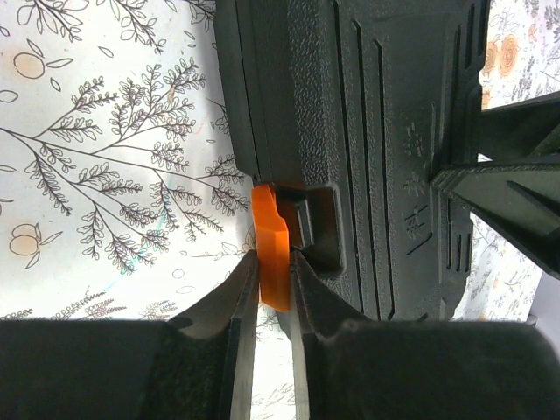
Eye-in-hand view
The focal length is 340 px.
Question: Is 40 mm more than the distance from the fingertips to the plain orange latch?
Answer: yep

